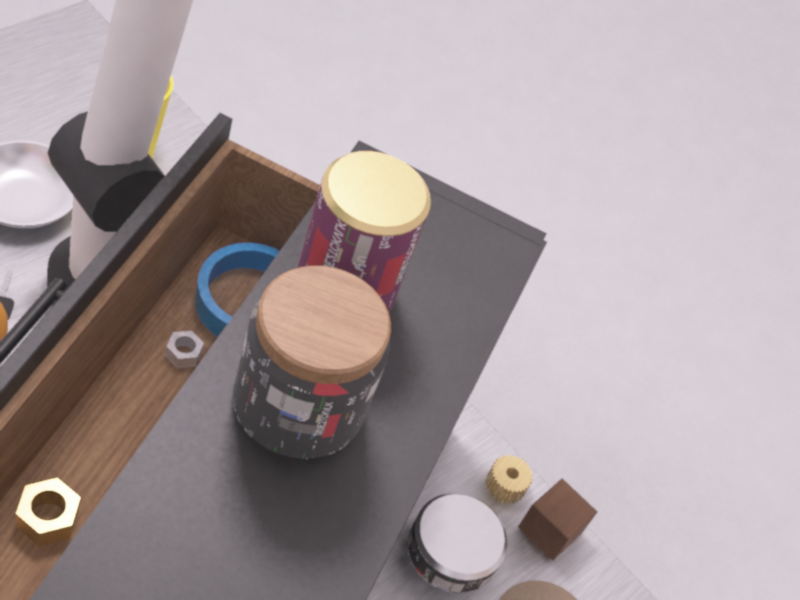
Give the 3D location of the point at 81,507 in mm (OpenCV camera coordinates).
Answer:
(-230, 150, 920)

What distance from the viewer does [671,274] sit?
2.37 m

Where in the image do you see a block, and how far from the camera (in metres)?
[557, 519], 1.143 metres

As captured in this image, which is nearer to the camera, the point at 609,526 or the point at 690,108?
the point at 609,526

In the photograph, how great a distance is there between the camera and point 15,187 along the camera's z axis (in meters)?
1.28

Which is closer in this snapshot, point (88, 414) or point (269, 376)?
point (269, 376)

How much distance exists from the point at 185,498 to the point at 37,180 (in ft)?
1.98

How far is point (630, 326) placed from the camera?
2.26 meters

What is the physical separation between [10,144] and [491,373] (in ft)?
3.42

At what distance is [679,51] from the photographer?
279.4 centimetres

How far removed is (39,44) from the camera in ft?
4.65

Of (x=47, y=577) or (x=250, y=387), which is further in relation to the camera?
(x=250, y=387)

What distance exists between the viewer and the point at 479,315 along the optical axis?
939 millimetres

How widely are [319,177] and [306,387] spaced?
1.57 m

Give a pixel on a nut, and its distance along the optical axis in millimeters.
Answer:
(184, 341), 1021 millimeters

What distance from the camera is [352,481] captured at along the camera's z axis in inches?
32.59

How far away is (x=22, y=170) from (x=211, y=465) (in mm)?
598

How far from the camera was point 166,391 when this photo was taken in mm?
996

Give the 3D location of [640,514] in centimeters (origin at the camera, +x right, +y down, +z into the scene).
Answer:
(38.2, 34.1, 202.4)
